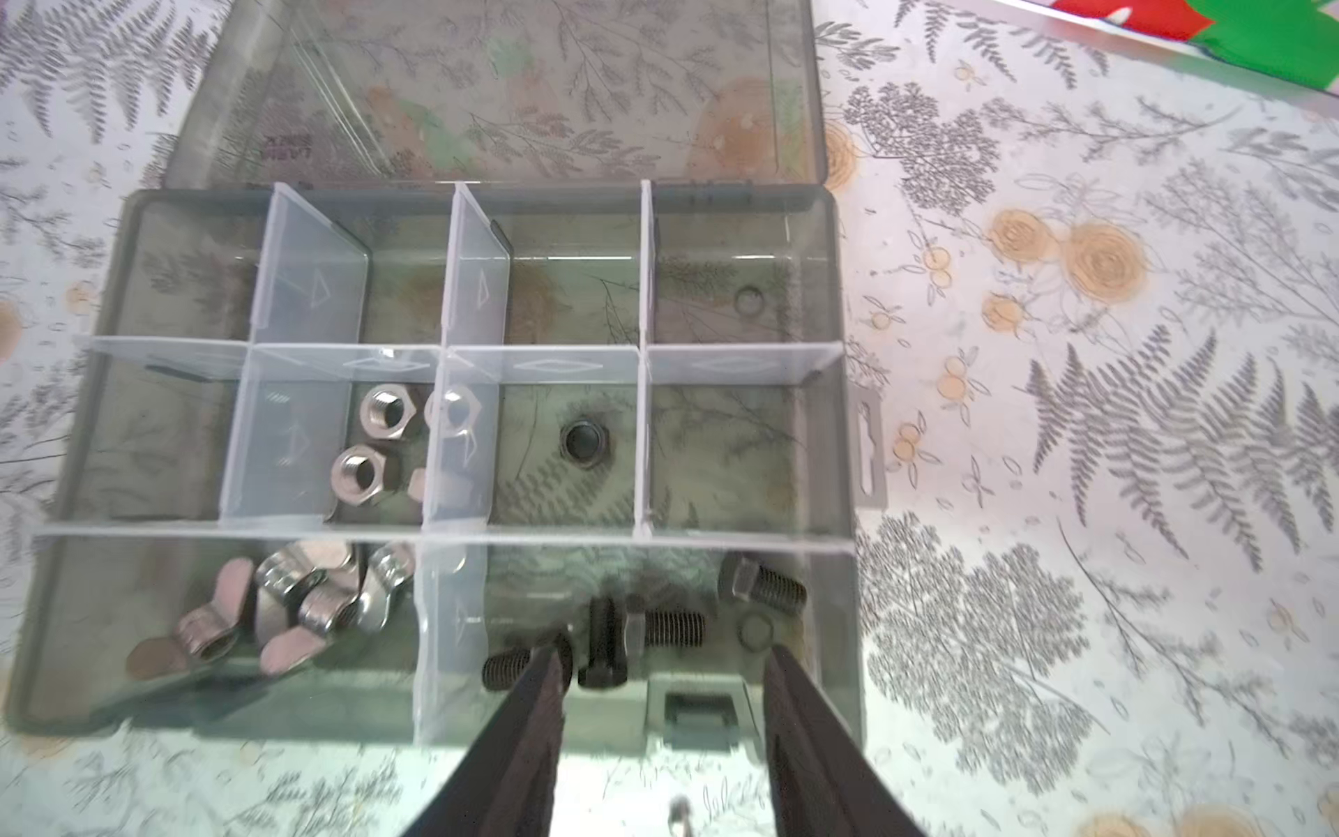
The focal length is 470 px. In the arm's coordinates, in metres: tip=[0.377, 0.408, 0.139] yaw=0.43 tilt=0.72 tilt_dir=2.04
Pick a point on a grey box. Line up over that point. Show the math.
Grey box: at (731, 448)
Spot straight below the gripper: (671, 606)
Offset right in the picture ≈ 0.027 m
Offset up in the picture ≈ 0.064 m
Picture right, in the arm's axes = (cos(yaw), sin(yaw)) = (cos(0.43), sin(0.43)) = (0.909, 0.417)
Picture up, in the arm's axes = (-sin(yaw), cos(yaw)) = (-0.417, 0.909)
Move = offset right × picture right + offset up × picture up = 0.027 × (0.909, 0.417) + 0.064 × (-0.417, 0.909) = (-0.002, 0.069) m
Target = tip + move = (0.377, 0.408) + (-0.002, 0.069) = (0.375, 0.477) m
Distance to move = √((-0.002)² + 0.069²) = 0.069 m
Lined up to begin with (within 0.02 m)? 0.069 ≥ 0.02, so no
